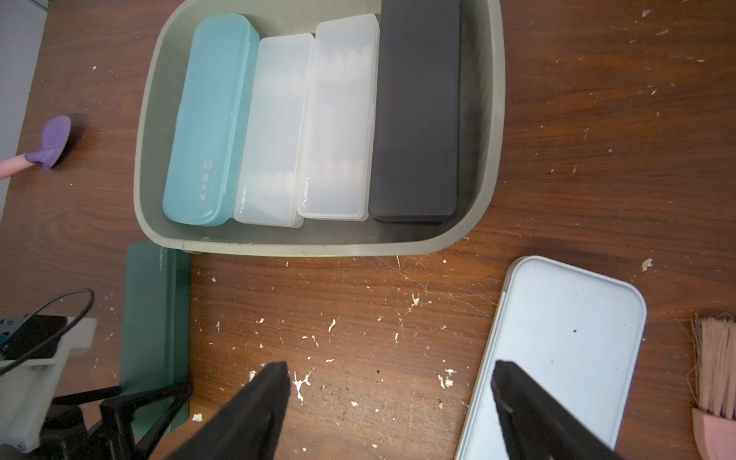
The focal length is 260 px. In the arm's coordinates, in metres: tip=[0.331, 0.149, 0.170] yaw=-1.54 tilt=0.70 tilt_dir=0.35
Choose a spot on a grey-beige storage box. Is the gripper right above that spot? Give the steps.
Grey-beige storage box: pixel (319, 249)
Spot straight below the gripper: (419, 322)
Error right in the picture ≈ -0.069 m
Error up in the picture ≈ 0.057 m
Picture right, in the arm's axes = (cos(yaw), sin(yaw)) = (cos(-1.54), sin(-1.54)) = (0.031, -1.000)
Picture up, in the arm's axes = (-sin(yaw), cos(yaw)) = (1.000, 0.031)
Move = error right * picture right + error up * picture up = -0.069 * (0.031, -1.000) + 0.057 * (1.000, 0.031) = (0.055, 0.071) m
New position = tip + move = (0.331, 0.149) + (0.055, 0.071) = (0.386, 0.220) m
Length of the move = sqrt(0.055^2 + 0.071^2) = 0.090 m
Lined up (within 0.02 m)? 0.090 >= 0.02, so no
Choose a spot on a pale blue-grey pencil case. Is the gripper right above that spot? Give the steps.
Pale blue-grey pencil case: pixel (569, 331)
Spot straight below the gripper: (419, 322)
Error right in the picture ≈ 0.110 m
Error up in the picture ≈ 0.003 m
Picture right, in the arm's axes = (cos(yaw), sin(yaw)) = (cos(-1.54), sin(-1.54)) = (0.031, -1.000)
Picture up, in the arm's axes = (-sin(yaw), cos(yaw)) = (1.000, 0.031)
Move = error right * picture right + error up * picture up = 0.110 * (0.031, -1.000) + 0.003 * (1.000, 0.031) = (0.006, -0.110) m
New position = tip + move = (0.331, 0.149) + (0.006, -0.110) = (0.337, 0.039) m
Length of the move = sqrt(0.006^2 + (-0.110)^2) = 0.110 m
Lined up (within 0.02 m)? 0.110 >= 0.02, so no
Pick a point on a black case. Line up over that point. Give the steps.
Black case: pixel (416, 119)
Spot straight below the gripper: (419, 322)
Error right in the picture ≈ 0.007 m
Error up in the picture ≈ 0.160 m
Picture right, in the arm's axes = (cos(yaw), sin(yaw)) = (cos(-1.54), sin(-1.54)) = (0.031, -1.000)
Picture up, in the arm's axes = (-sin(yaw), cos(yaw)) = (1.000, 0.031)
Move = error right * picture right + error up * picture up = 0.007 * (0.031, -1.000) + 0.160 * (1.000, 0.031) = (0.160, -0.002) m
New position = tip + move = (0.331, 0.149) + (0.160, -0.002) = (0.491, 0.147) m
Length of the move = sqrt(0.160^2 + (-0.002)^2) = 0.160 m
Lined up before the move (within 0.02 m)? 0.160 >= 0.02, so no
